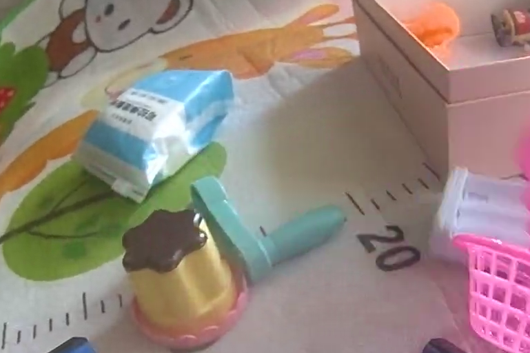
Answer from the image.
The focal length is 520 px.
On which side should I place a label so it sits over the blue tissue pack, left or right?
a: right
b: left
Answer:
b
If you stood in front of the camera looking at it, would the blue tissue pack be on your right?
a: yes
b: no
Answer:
a
